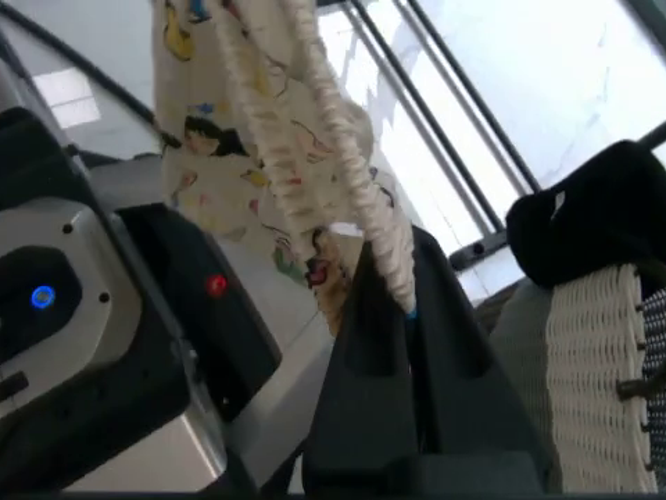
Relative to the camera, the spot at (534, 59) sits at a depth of 1105mm.
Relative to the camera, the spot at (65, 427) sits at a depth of 318mm.
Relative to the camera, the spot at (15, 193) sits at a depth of 355mm.
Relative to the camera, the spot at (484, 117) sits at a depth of 1034mm.
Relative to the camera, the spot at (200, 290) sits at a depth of 580mm.
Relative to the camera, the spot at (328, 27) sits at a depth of 1045mm.
